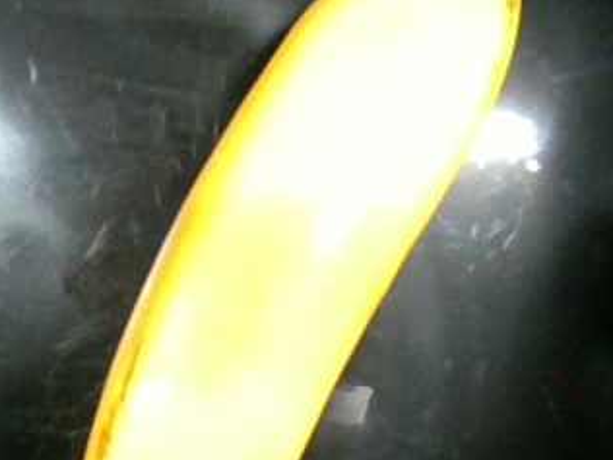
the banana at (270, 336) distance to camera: 11.6 centimeters
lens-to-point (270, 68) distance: 12.5 centimeters
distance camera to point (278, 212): 11.5 centimeters
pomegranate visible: nope
